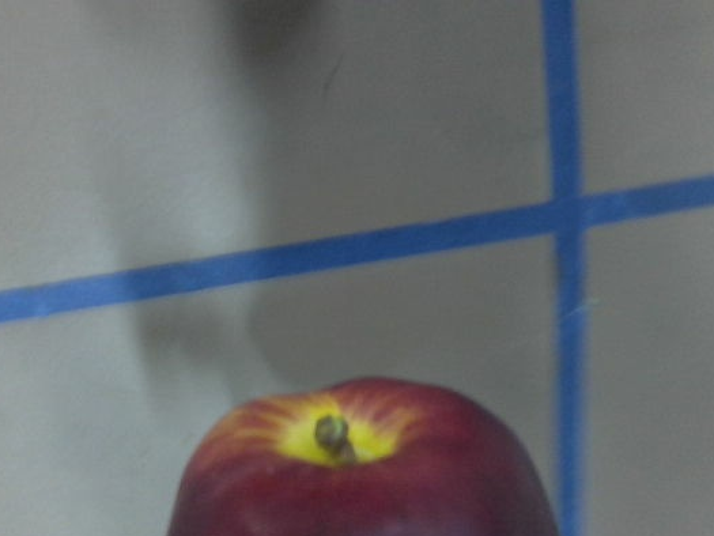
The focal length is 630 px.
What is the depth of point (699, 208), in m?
0.22
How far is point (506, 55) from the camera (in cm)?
20.0
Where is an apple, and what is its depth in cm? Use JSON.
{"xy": [362, 513], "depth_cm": 12.5}
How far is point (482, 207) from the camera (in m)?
0.21
